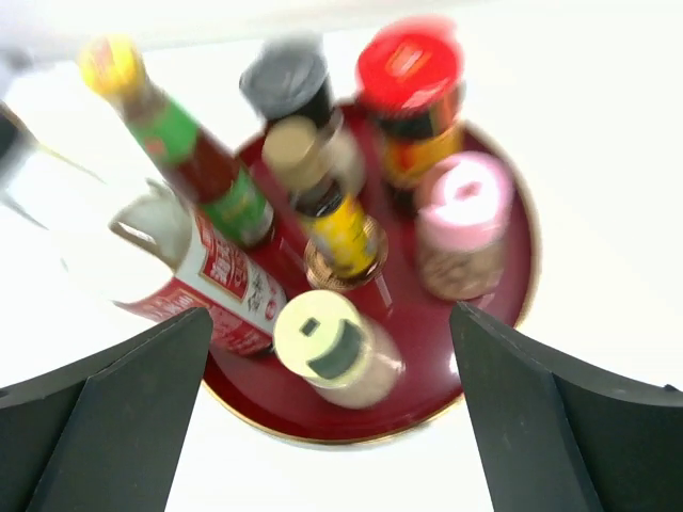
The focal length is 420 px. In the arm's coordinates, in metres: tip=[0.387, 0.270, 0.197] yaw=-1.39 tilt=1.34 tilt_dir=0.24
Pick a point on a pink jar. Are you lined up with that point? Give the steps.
Pink jar: at (463, 197)
Going straight down, the gripper lands at: (396, 392)
Offset right in the image ~ 0.058 m
Offset up in the image ~ 0.083 m
Image right, in the arm's axes = (cos(yaw), sin(yaw)) = (cos(-1.39), sin(-1.39)) = (0.180, -0.984)
Image up, in the arm's axes = (-sin(yaw), cos(yaw)) = (0.984, 0.180)
Move = offset right * image right + offset up * image up = 0.058 * (0.180, -0.984) + 0.083 * (0.984, 0.180) = (0.092, -0.042) m
Goal = tip + move = (0.387, 0.270) + (0.092, -0.042) = (0.479, 0.228) m
Length of the move = sqrt(0.092**2 + (-0.042)**2) = 0.101 m
Lined up (within 0.02 m)? 0.101 >= 0.02, so no
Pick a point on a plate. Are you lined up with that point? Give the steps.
Plate: at (257, 389)
Going straight down, the gripper lands at: (396, 392)
Offset right in the image ~ -0.107 m
Offset up in the image ~ 0.006 m
Image right, in the arm's axes = (cos(yaw), sin(yaw)) = (cos(-1.39), sin(-1.39)) = (0.180, -0.984)
Image up, in the arm's axes = (-sin(yaw), cos(yaw)) = (0.984, 0.180)
Move = offset right * image right + offset up * image up = -0.107 * (0.180, -0.984) + 0.006 * (0.984, 0.180) = (-0.013, 0.106) m
Goal = tip + move = (0.387, 0.270) + (-0.013, 0.106) = (0.374, 0.376) m
Length of the move = sqrt((-0.013)**2 + 0.106**2) = 0.107 m
Lined up (within 0.02 m)? 0.107 >= 0.02, so no
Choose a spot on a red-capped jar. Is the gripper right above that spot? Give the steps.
Red-capped jar: at (409, 69)
Going straight down, the gripper lands at: (396, 392)
Offset right in the image ~ 0.037 m
Offset up in the image ~ 0.155 m
Image right, in the arm's axes = (cos(yaw), sin(yaw)) = (cos(-1.39), sin(-1.39)) = (0.180, -0.984)
Image up, in the arm's axes = (-sin(yaw), cos(yaw)) = (0.984, 0.180)
Move = offset right * image right + offset up * image up = 0.037 * (0.180, -0.984) + 0.155 * (0.984, 0.180) = (0.159, -0.009) m
Goal = tip + move = (0.387, 0.270) + (0.159, -0.009) = (0.546, 0.261) m
Length of the move = sqrt(0.159**2 + (-0.009)**2) = 0.159 m
Lined up (within 0.02 m)? 0.159 >= 0.02, so no
